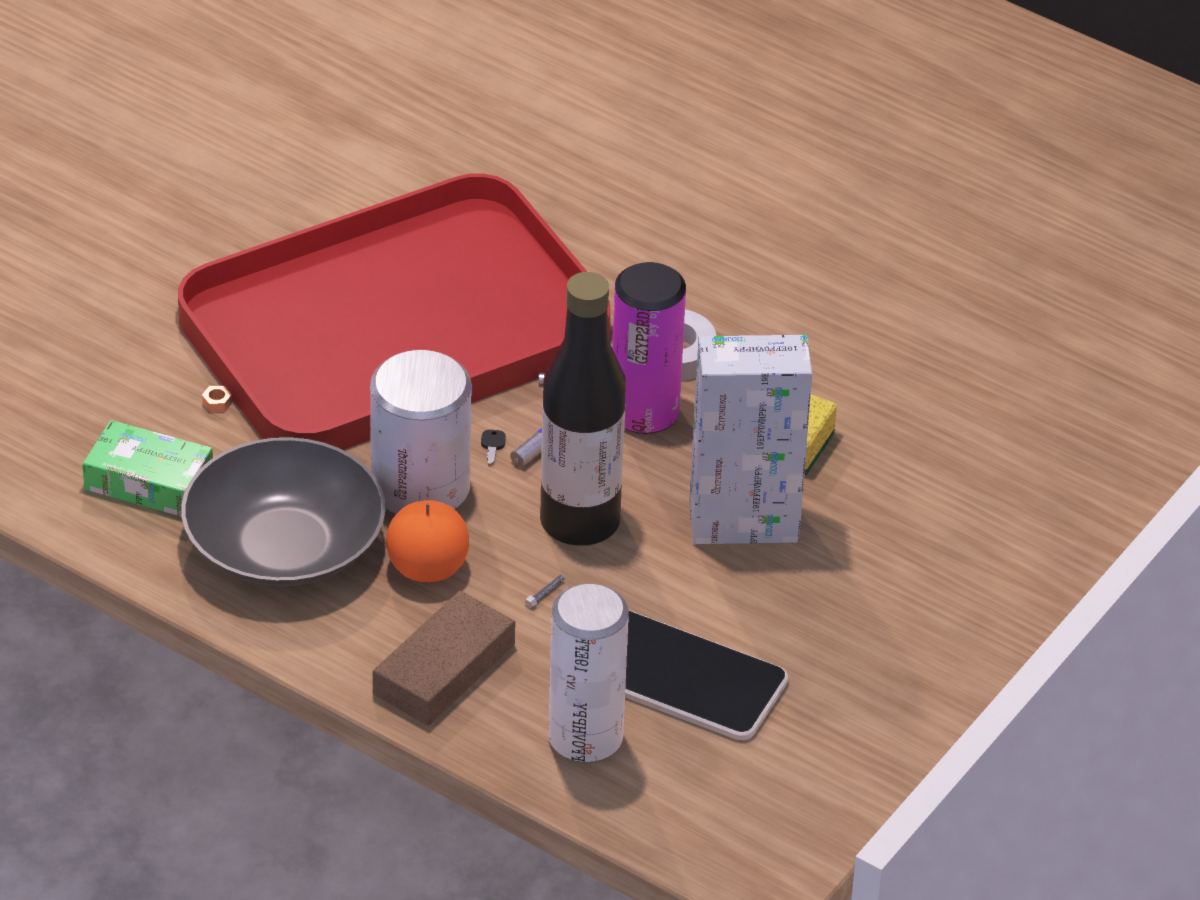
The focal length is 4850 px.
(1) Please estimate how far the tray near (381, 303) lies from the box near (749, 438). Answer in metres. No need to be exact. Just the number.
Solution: 0.4
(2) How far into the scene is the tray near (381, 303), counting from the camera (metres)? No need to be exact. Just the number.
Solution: 3.8
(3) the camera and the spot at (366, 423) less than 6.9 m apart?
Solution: Yep.
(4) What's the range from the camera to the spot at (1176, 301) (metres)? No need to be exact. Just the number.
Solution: 3.8
